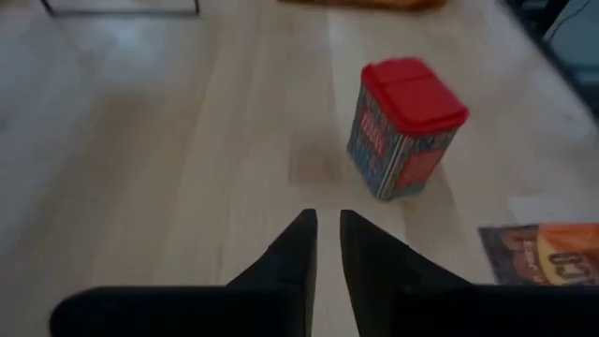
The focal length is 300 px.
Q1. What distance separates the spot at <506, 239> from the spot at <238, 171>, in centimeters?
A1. 20.5 cm

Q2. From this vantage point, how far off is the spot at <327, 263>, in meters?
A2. 0.203 m

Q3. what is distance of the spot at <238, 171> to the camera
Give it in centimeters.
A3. 24.7 cm

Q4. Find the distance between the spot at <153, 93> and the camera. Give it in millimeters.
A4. 306 mm

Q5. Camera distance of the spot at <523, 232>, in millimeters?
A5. 214 mm

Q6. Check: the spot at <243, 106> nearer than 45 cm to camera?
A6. yes

